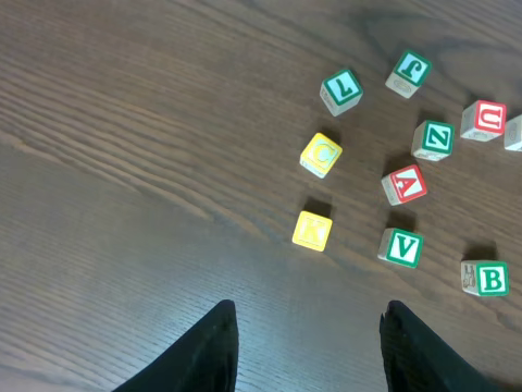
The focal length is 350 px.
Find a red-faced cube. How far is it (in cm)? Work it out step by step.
Position in the image: (402, 184)
Edge pixels: (385, 193), (422, 178)
Apparent span = sqrt((422 - 385)**2 + (193 - 178)**2) = 40 px
Real span ~ 3.8 cm
Distance from the camera = focal length * real span / apparent span = 350 * 3.8 / 40 = 33.2 cm
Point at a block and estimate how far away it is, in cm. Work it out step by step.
Position in the image: (411, 70)
Edge pixels: (396, 66), (422, 82)
Apparent span = sqrt((422 - 396)**2 + (82 - 66)**2) = 31 px
Real span ~ 3.0 cm
Distance from the camera = focal length * real span / apparent span = 350 * 3.0 / 31 = 33.9 cm
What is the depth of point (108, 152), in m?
0.349
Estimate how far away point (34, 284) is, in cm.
33.1
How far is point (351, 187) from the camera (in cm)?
35.8
